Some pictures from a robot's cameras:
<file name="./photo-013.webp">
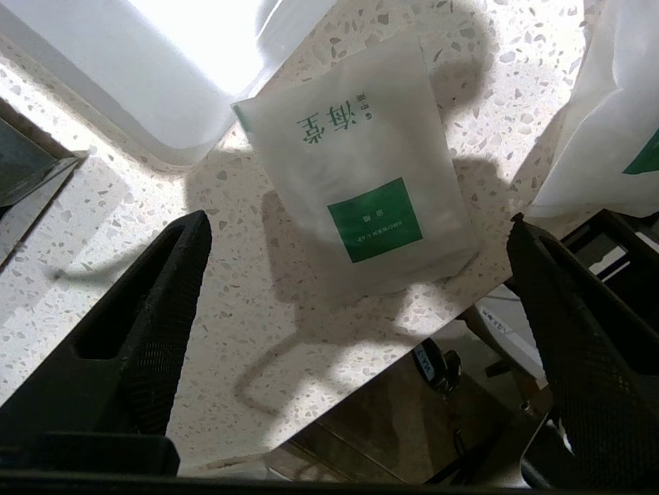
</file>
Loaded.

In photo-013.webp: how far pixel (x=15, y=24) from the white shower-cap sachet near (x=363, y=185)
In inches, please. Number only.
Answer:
5.5
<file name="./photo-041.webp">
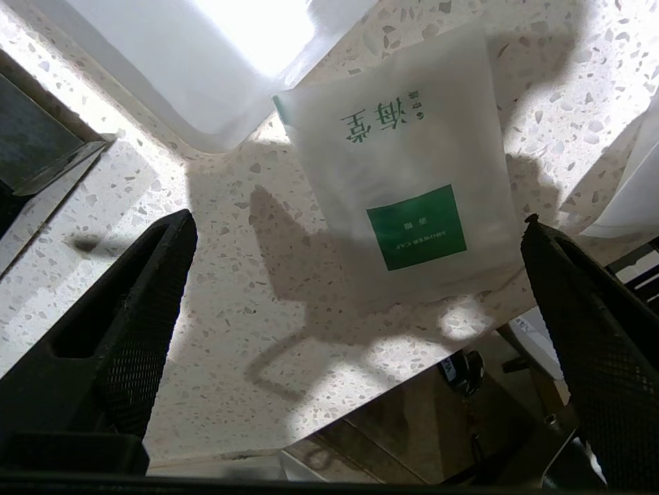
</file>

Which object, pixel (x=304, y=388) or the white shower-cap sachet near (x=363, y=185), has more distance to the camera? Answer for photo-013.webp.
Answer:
pixel (x=304, y=388)
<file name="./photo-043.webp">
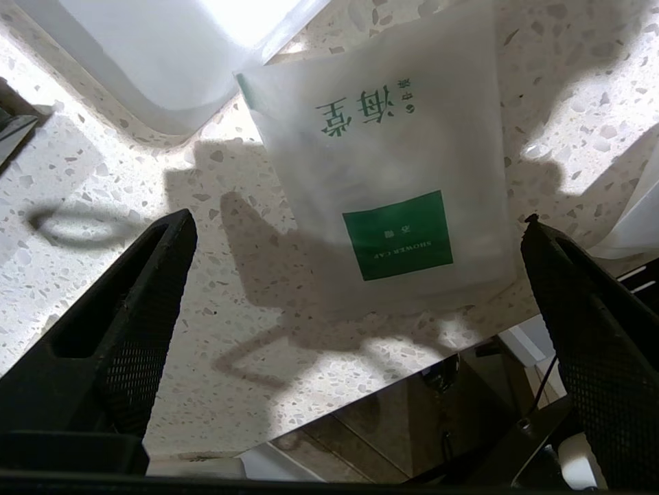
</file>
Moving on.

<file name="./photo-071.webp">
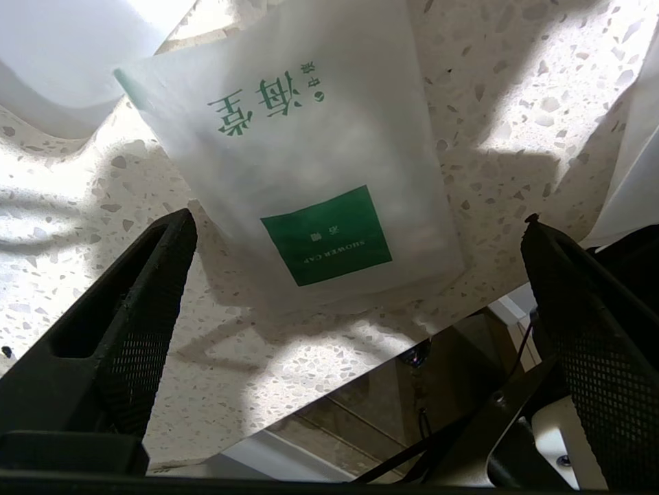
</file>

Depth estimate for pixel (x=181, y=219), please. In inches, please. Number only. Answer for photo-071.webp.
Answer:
4.8
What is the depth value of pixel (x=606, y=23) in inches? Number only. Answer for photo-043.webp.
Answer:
4.5
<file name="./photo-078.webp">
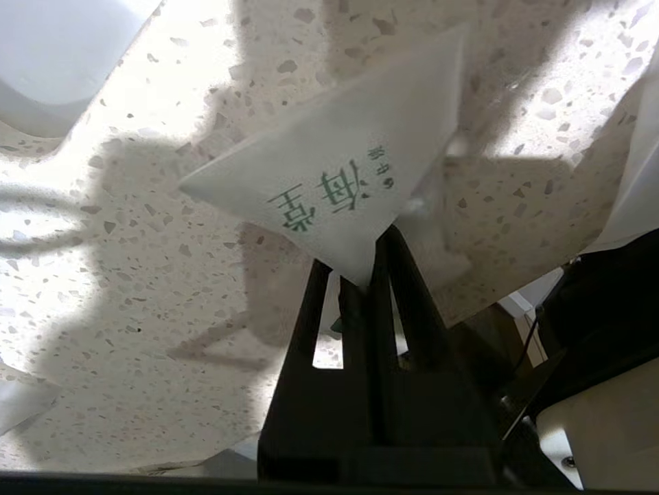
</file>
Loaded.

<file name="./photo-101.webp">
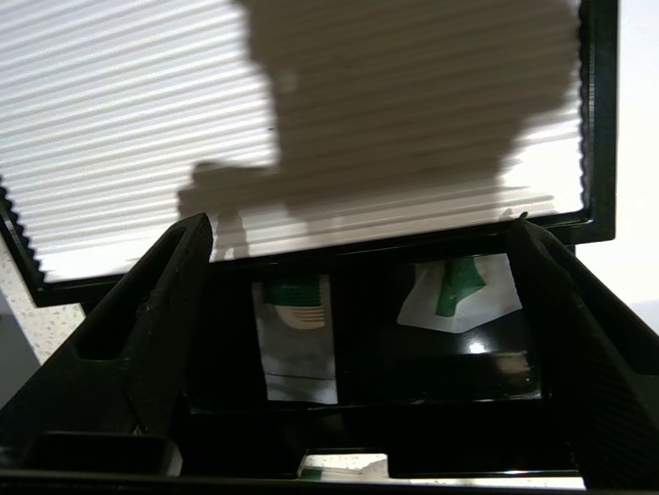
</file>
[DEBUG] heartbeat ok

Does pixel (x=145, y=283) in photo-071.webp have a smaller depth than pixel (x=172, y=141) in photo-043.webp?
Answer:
yes
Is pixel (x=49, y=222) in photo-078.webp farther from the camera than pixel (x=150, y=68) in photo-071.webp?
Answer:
yes
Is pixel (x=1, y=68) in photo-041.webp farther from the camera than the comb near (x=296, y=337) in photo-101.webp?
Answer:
no
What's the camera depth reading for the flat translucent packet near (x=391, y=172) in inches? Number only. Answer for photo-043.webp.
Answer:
4.9
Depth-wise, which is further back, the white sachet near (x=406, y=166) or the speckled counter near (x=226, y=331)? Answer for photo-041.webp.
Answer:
speckled counter
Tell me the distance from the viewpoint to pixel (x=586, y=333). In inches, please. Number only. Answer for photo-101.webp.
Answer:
3.5
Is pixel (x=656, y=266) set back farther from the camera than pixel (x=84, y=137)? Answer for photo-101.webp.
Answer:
yes
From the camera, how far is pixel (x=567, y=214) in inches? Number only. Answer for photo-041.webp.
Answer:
6.5
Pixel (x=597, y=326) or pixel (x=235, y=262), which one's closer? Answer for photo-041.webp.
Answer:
pixel (x=597, y=326)
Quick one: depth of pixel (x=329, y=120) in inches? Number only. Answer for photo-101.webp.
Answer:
5.6
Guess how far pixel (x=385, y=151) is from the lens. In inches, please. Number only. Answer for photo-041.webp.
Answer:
5.6
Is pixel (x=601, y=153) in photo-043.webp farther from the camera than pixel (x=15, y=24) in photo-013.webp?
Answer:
no
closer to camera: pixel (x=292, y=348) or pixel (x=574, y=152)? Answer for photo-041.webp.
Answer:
pixel (x=574, y=152)
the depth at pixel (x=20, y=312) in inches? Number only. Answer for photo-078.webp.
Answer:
6.1
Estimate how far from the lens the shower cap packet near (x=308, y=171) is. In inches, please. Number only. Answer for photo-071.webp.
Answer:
4.3
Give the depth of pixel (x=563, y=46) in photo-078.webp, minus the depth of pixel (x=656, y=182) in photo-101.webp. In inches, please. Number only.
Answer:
-3.2
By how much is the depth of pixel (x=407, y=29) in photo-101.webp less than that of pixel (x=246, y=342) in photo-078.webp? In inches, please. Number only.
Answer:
1.4
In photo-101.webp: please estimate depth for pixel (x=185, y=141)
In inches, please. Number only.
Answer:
5.9
